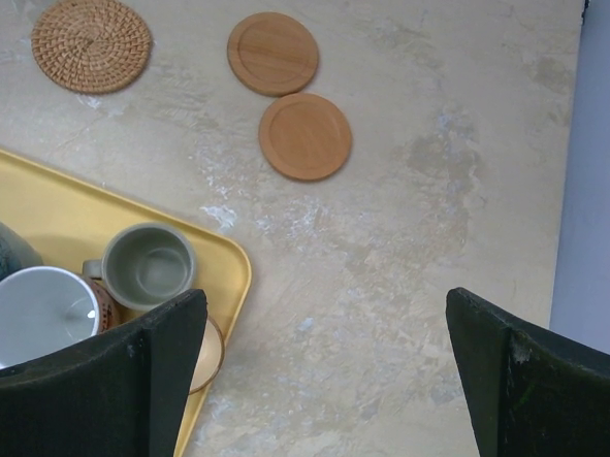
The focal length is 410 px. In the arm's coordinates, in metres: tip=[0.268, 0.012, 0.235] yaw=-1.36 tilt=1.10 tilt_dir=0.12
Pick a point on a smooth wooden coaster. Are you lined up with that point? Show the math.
Smooth wooden coaster: pixel (273, 51)
Spot straight below the gripper: (282, 319)
Error right in the image ≈ -0.016 m
Error up in the image ≈ 0.262 m
Image right, in the arm's axes = (cos(yaw), sin(yaw)) = (cos(-1.36), sin(-1.36)) = (0.209, -0.978)
Image up, in the arm's axes = (-sin(yaw), cos(yaw)) = (0.978, 0.209)
Move = error right * image right + error up * image up = -0.016 * (0.209, -0.978) + 0.262 * (0.978, 0.209) = (0.253, 0.070) m
Goal = tip + move = (0.268, 0.012) + (0.253, 0.070) = (0.521, 0.082) m
Length of the move = sqrt(0.253^2 + 0.070^2) = 0.263 m
Lined up (within 0.02 m)? 0.263 >= 0.02, so no
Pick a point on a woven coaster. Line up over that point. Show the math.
Woven coaster: pixel (91, 43)
Spot straight below the gripper: (282, 319)
Error right in the image ≈ -0.182 m
Error up in the image ≈ 0.248 m
Image right, in the arm's axes = (cos(yaw), sin(yaw)) = (cos(-1.36), sin(-1.36)) = (0.209, -0.978)
Image up, in the arm's axes = (-sin(yaw), cos(yaw)) = (0.978, 0.209)
Move = error right * image right + error up * image up = -0.182 * (0.209, -0.978) + 0.248 * (0.978, 0.209) = (0.205, 0.230) m
Goal = tip + move = (0.268, 0.012) + (0.205, 0.230) = (0.473, 0.242) m
Length of the move = sqrt(0.205^2 + 0.230^2) = 0.308 m
Lined up before the move (within 0.02 m)? 0.308 >= 0.02, so no
